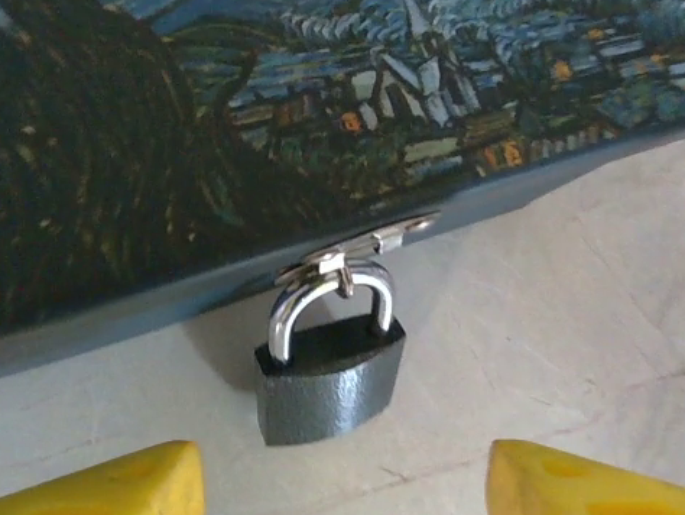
[request] how far do the fingers have to go forward to get to the padlock located at (330, 378)
Roughly is fine.
[reply] Around 2 cm forward.
